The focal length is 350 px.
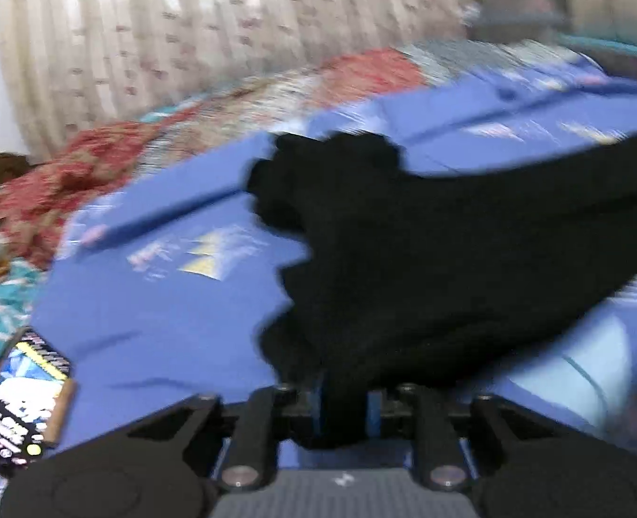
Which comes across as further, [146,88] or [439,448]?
[146,88]

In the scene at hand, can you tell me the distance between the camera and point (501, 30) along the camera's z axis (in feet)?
3.496

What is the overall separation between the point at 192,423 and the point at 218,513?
0.033 metres

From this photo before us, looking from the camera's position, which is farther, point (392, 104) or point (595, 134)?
point (392, 104)

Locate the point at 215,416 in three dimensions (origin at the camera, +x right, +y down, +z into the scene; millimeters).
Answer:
(-28, 41, 84)

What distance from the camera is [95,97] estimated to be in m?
1.160

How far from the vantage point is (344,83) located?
2.604 ft

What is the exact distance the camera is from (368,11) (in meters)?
1.245

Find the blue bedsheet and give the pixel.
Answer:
(156,323)

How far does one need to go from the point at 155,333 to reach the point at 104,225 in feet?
1.474

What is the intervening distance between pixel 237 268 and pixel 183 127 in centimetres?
62.9

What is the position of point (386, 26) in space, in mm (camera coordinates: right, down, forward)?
(278, -1040, 1297)

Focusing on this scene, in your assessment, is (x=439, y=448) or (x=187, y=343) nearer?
(x=439, y=448)

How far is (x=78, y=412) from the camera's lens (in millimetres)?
276

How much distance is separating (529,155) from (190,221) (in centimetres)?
56.3

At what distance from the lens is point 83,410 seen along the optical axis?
0.276 metres

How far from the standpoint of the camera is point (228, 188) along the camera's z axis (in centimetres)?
61.4

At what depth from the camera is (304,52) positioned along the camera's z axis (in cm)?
130.7
